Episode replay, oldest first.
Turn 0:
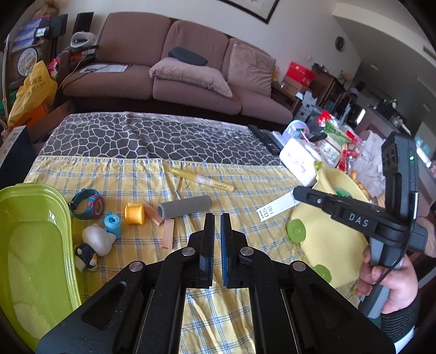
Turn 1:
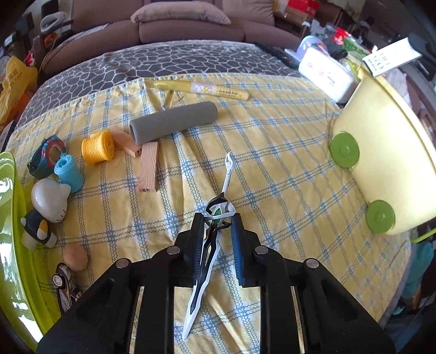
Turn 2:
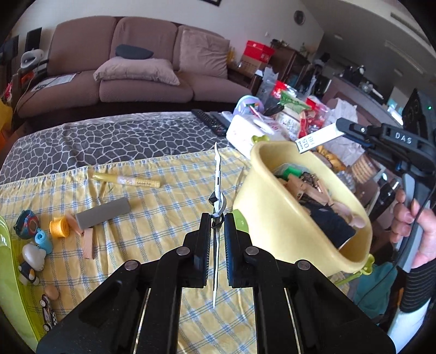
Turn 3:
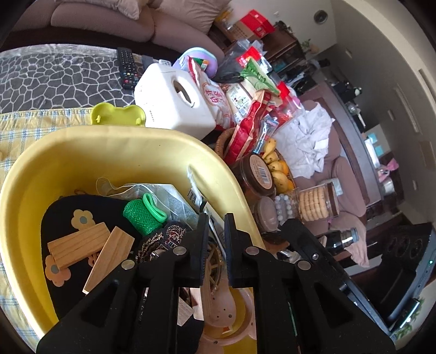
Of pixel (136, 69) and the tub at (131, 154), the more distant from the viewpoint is pixel (136, 69).
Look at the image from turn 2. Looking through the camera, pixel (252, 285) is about 64 mm away.
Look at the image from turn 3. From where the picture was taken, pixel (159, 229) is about 118 mm away.
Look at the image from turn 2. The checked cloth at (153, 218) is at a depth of 276 mm.
